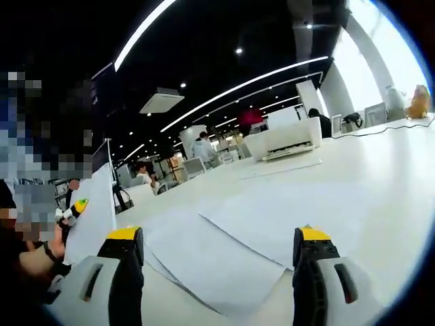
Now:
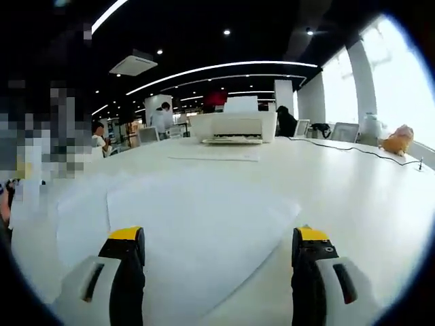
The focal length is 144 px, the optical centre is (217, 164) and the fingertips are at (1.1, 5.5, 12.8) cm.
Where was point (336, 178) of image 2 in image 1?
[381, 163]
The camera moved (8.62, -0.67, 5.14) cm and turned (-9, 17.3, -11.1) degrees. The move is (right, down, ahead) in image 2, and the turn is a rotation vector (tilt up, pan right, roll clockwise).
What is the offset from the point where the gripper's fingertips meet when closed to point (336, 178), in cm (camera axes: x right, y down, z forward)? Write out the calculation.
Same point in image 1: (381, 163)
Lens distortion: too large to triangulate
Depth by eye ≈ 21.8 cm
Right of the camera ≈ 24.1 cm
Down from the camera ≈ 2.9 cm
Offset = (right, down, depth) - fingertips = (24.1, 2.9, 21.8) - (1.1, 5.5, 12.8) = (23.0, -2.6, 9.0) cm
Between the fingers? no
